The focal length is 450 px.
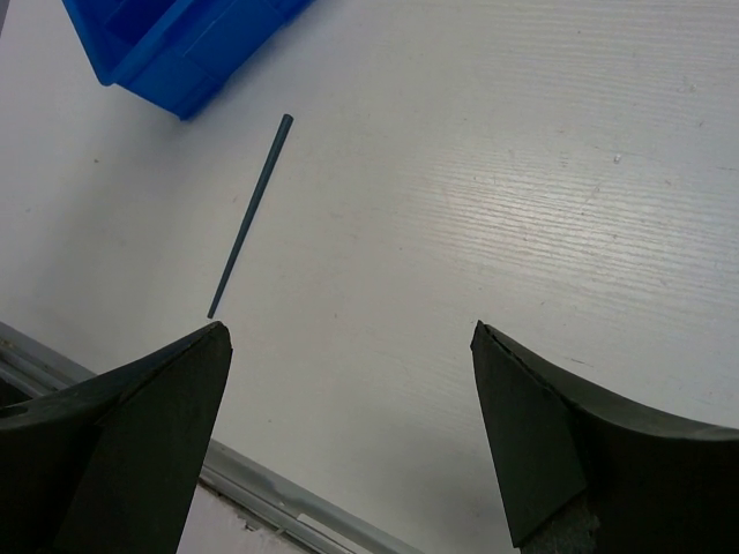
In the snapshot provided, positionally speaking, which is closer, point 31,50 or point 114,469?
point 114,469

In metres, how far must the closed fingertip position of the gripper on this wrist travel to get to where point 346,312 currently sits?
0.196

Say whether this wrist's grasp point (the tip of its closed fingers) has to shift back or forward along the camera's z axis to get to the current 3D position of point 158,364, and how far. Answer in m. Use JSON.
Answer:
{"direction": "back", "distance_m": 0.046}

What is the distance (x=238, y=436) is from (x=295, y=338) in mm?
98

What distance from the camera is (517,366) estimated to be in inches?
4.15

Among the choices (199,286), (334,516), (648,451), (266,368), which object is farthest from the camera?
(199,286)

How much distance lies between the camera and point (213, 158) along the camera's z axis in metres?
0.413

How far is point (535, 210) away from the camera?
0.297m

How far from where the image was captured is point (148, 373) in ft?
0.320

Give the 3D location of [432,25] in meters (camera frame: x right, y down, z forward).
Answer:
(0.047, -0.195, 0.339)

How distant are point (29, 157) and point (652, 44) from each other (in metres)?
0.634

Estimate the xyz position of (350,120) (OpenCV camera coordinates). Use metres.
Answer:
(-0.015, -0.130, 0.359)

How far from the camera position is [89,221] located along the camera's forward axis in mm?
477

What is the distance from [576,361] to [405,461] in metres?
0.133

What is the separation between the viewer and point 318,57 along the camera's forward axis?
1.237 ft

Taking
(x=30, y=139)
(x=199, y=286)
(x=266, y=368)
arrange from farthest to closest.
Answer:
(x=30, y=139)
(x=199, y=286)
(x=266, y=368)

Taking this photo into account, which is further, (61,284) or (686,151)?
(61,284)

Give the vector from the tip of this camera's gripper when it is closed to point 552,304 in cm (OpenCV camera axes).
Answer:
(12.3, -0.4, 13.8)

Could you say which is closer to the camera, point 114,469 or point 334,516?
point 114,469

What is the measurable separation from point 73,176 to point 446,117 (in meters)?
0.418

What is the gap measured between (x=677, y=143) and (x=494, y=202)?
0.363ft

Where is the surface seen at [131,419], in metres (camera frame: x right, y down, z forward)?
(-0.047, 0.026, 0.087)

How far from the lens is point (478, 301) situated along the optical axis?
30.6 centimetres

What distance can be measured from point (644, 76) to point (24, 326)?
0.632 metres

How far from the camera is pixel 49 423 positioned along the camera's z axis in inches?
2.65

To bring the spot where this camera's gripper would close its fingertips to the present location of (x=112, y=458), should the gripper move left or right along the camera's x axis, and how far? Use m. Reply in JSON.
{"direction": "left", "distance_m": 0.041}

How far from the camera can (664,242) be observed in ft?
0.870
